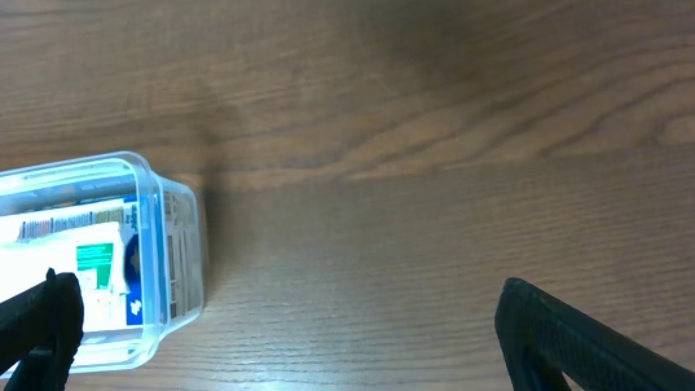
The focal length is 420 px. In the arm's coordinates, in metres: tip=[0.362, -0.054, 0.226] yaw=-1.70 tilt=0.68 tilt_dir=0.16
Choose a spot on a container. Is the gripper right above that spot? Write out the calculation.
Container: at (87, 216)
Going straight down, the gripper lands at: (360, 267)
Gap right in the image ≈ -0.199 m
Gap up in the image ≈ 0.036 m
Image right, in the arm's axes = (cos(yaw), sin(yaw)) = (cos(-1.70), sin(-1.70)) = (-0.129, -0.992)
Image up, in the arm's axes = (-sin(yaw), cos(yaw)) = (0.992, -0.129)
Move = gap right × image right + gap up × image up = -0.199 × (-0.129, -0.992) + 0.036 × (0.992, -0.129) = (0.061, 0.193) m
Target = tip + move = (0.362, -0.054) + (0.061, 0.193) = (0.423, 0.139) m
Length of the move = √(0.061² + 0.193²) = 0.202 m
Lined up (within 0.02 m)? 0.202 ≥ 0.02, so no
